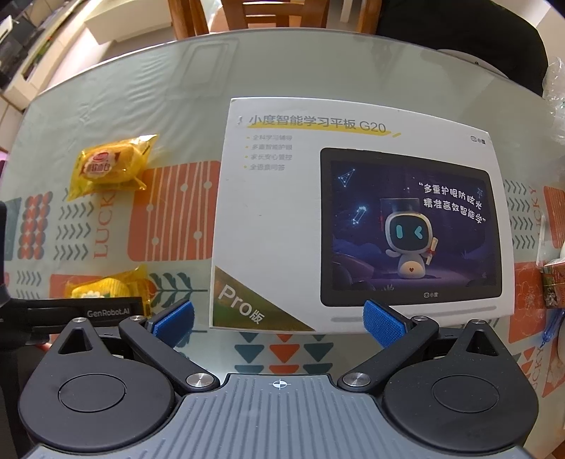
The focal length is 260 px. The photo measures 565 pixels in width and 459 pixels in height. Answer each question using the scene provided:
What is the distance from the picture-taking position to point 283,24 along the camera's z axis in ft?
1.869

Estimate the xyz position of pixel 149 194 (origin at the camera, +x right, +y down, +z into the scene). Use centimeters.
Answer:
(-13.4, -5.0, 24.9)

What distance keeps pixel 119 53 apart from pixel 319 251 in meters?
2.066

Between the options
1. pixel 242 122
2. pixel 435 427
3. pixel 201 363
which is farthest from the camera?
pixel 201 363

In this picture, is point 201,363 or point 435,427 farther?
point 201,363

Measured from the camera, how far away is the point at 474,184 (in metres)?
0.173

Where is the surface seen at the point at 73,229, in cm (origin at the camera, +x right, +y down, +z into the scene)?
(-24.4, -1.5, 24.5)

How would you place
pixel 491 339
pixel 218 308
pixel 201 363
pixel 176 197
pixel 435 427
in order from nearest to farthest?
pixel 435 427 < pixel 491 339 < pixel 218 308 < pixel 201 363 < pixel 176 197

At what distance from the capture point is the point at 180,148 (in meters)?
0.258

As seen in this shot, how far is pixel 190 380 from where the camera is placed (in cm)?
5.7

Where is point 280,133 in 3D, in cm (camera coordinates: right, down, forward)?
(0.1, -7.8, 18.1)

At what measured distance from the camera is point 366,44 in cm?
28.9

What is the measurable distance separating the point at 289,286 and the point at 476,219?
157mm

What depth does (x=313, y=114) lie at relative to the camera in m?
0.184

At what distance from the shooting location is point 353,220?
0.552 ft

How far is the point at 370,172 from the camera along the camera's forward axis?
174 mm

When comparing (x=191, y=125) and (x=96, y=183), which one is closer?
(x=96, y=183)

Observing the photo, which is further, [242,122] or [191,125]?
[191,125]

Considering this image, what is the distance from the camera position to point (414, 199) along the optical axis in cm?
17.0

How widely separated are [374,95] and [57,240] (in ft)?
1.405

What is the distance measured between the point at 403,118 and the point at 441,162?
0.155ft

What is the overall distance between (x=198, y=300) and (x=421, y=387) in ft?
0.691

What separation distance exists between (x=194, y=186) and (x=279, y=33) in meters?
0.262
